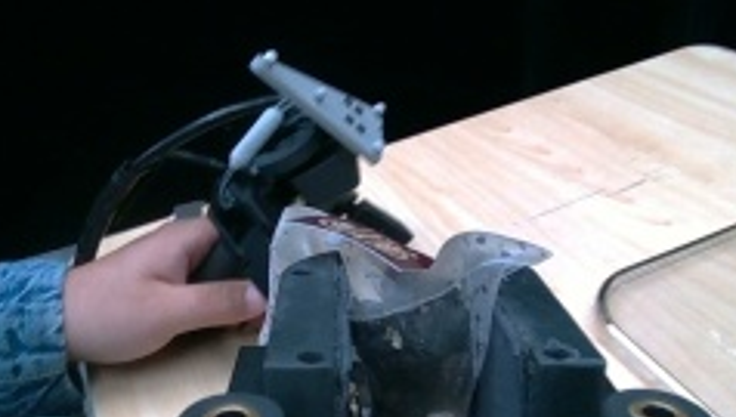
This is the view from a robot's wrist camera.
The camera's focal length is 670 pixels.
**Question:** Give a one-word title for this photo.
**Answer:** Gripping

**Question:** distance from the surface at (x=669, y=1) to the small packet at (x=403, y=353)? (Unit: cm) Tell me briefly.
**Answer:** Close to 168.7 cm.

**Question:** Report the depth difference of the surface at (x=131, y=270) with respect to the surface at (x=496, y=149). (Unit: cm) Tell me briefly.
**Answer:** Roughly -19.8 cm.

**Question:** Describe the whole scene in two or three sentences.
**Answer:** In the foreground, the dark jaws of a gripper hold a crumpled, see-through packet with a dark red label. Behind it, a hand in a blue denim sleeve grasps a black device with a cable and a tilted grey plate. A clear, rounded-corner item lies on the light wood-grain table at the right, and the background is black.

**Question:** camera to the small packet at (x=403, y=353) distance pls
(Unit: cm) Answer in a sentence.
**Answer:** The small packet at (x=403, y=353) sits about 9.3 cm away.

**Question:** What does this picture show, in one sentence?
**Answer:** A dark gripper holds a crinkled see-through packet above a light wooden table while a person's hand holds a black device with a grey plate on top.

